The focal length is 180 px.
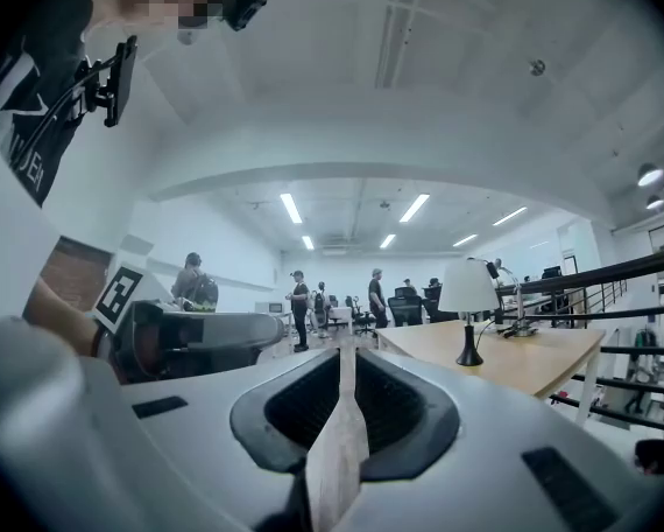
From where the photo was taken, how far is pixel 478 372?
391mm

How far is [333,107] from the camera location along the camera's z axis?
1513mm

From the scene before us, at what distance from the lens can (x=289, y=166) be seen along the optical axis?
1.432 metres

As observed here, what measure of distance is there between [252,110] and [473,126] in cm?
267.4

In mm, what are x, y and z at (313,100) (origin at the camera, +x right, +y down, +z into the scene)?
(-238, -1844, 1544)

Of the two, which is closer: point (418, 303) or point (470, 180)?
point (470, 180)

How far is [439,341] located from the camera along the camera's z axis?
0.831 metres

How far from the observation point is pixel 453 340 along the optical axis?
0.803 meters

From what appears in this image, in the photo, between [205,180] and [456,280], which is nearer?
[456,280]

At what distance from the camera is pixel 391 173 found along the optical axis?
151.2 cm

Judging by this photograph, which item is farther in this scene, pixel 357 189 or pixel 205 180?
pixel 357 189

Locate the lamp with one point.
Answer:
(468, 292)

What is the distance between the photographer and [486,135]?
4.599 feet

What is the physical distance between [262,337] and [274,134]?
198.1cm

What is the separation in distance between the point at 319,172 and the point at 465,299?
1.538 m

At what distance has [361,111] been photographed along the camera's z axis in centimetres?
149.1

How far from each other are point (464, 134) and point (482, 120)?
0.652 meters

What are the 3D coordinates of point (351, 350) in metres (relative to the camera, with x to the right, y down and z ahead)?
(0.374, 1.727, 3.382)
